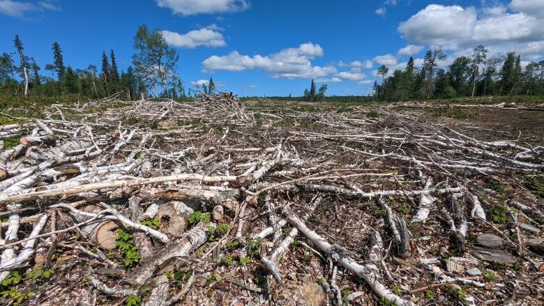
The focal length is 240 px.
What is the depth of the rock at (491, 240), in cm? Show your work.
Edge pixels: (476, 239), (502, 242)
True size ≈ 39.3 cm
Size in pixels = √((502 - 476)² + (242 - 239)²) = 26 px
Depth = focal length × true size / size in pixels = 240 × 39.3 / 26 = 362.8 cm
